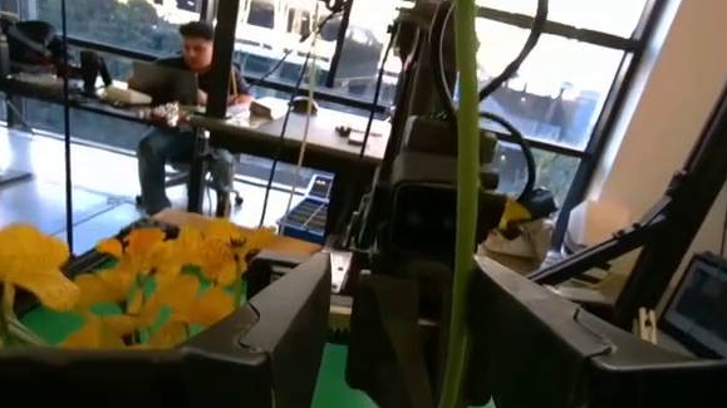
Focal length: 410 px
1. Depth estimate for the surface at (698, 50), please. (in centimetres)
About 278.3 centimetres
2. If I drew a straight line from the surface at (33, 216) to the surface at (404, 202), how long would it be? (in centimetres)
About 264.6 centimetres
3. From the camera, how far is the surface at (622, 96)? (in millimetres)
About 3203 millimetres
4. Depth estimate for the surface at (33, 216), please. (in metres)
About 2.143 metres
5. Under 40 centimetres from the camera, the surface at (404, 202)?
Yes
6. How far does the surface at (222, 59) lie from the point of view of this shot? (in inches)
About 36.4 inches
